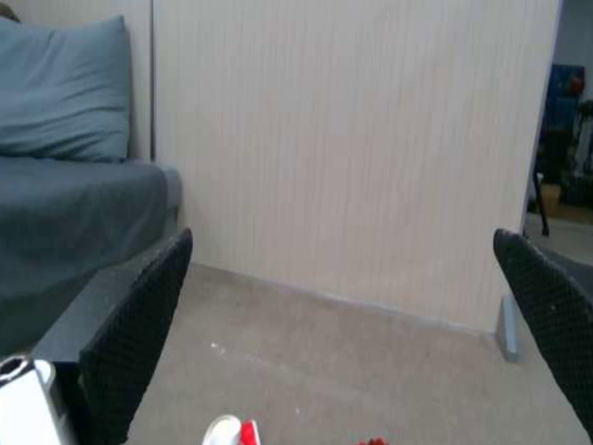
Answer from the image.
What's the distance to pixel (x=214, y=373) from the camera position in inches? Round it.
approximately 33in

the depth at pixel (x=574, y=101) in inches? Round it.
approximately 191in

Which one is less deep in the scene, pixel (x=477, y=131) or pixel (x=305, y=400)?
pixel (x=305, y=400)

